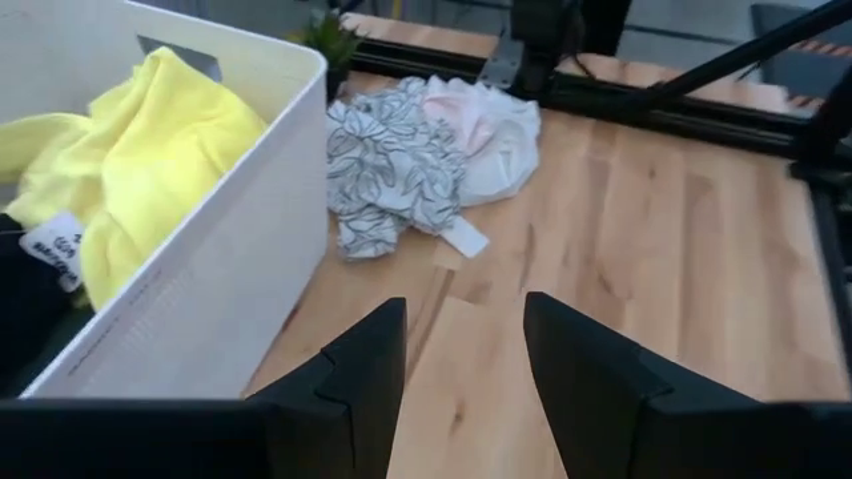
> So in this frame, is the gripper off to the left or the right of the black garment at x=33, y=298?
Right
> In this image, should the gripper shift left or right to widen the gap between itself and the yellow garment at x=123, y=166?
Right
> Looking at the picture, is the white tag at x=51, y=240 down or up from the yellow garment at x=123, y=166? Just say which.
Down
